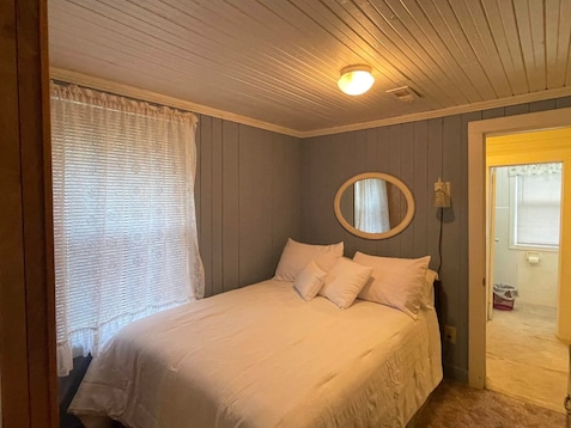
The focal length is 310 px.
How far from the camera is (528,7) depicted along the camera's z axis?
1.24m

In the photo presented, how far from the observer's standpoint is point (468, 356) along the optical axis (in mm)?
2633

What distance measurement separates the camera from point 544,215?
4755 millimetres

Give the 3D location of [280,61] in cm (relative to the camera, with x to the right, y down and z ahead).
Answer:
(-3, -84, 169)

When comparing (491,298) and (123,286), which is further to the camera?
(491,298)

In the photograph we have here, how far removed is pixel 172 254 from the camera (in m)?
2.34

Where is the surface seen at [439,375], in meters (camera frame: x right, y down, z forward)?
(1.16, 1.22, 2.43)

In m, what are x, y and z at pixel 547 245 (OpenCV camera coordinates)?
(3.78, 0.45, 4.68)

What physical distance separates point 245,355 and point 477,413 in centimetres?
186

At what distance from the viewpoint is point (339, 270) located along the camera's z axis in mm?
2581

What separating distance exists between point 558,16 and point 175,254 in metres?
2.50

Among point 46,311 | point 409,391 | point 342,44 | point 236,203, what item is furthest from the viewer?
point 236,203

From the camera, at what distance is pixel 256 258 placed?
10.1ft

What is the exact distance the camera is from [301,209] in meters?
3.60

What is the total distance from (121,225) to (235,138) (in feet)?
4.21

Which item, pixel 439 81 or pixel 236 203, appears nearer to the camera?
pixel 439 81

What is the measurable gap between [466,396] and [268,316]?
1719mm

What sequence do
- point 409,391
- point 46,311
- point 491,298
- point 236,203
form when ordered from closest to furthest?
point 46,311 → point 409,391 → point 236,203 → point 491,298

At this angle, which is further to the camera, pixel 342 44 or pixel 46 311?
pixel 342 44

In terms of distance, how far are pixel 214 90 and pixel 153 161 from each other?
2.21 ft

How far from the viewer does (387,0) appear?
1171mm

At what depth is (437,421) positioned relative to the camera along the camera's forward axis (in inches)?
86.6

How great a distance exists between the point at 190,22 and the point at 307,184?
7.92 ft
